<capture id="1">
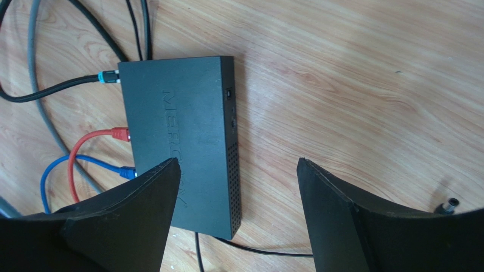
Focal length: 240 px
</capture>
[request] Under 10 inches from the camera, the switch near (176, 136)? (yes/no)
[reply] Yes
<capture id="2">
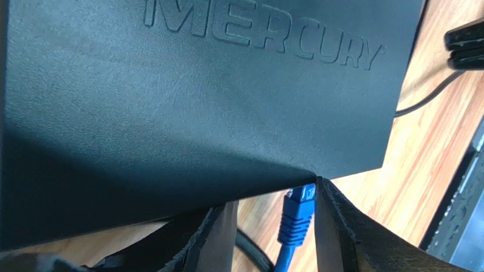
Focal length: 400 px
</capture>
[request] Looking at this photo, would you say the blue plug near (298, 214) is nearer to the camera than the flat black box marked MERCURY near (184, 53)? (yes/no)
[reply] No
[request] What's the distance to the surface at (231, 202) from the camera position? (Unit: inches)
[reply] 4.8
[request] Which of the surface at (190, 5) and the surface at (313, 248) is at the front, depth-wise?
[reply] surface at (190, 5)
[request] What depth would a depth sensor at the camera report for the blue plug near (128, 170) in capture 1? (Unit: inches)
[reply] 10.2
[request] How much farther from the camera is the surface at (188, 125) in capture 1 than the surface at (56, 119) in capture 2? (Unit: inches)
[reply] 5.0
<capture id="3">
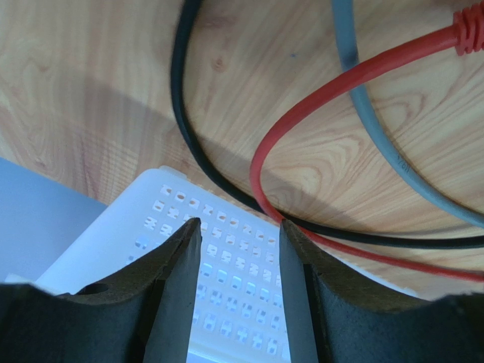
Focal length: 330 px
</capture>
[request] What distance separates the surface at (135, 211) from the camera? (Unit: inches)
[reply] 7.8
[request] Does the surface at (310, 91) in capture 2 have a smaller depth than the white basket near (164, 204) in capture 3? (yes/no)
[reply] Yes
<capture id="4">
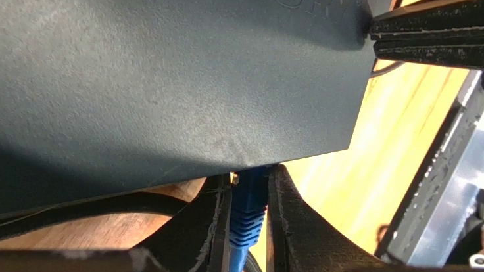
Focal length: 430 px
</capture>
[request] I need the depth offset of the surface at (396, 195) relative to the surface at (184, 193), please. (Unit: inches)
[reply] 9.3
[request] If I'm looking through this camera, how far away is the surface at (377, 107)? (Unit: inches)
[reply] 10.4
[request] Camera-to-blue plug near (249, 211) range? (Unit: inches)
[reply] 5.5
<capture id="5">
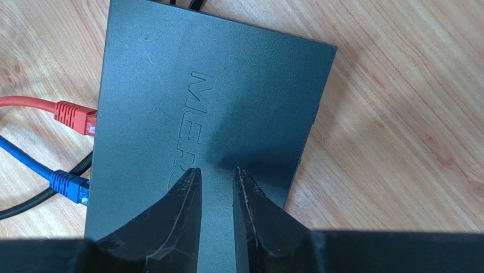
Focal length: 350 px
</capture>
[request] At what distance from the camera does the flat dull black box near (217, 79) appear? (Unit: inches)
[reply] 5.9
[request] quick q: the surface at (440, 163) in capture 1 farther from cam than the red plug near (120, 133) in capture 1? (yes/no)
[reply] No
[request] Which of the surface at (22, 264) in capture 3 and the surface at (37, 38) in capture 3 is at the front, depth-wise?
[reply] surface at (37, 38) in capture 3
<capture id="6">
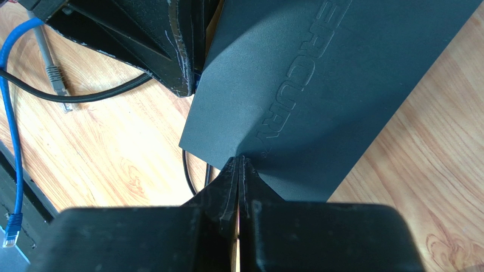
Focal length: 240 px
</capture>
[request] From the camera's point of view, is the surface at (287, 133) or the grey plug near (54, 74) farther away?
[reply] grey plug near (54, 74)
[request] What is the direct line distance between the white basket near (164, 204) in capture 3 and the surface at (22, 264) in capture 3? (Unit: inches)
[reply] 10.7
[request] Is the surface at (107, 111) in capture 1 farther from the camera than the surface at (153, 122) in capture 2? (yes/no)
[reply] Yes
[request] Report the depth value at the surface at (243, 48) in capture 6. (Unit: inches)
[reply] 5.1
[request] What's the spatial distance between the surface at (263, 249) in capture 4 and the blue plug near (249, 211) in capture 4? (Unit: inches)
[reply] 3.2
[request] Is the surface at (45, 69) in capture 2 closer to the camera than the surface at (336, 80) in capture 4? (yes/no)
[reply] Yes
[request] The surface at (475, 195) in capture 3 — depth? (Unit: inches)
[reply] 6.4
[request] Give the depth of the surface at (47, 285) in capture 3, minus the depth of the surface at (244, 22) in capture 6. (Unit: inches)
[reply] 1.4
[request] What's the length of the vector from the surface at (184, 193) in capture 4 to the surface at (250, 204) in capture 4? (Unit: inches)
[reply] 0.9
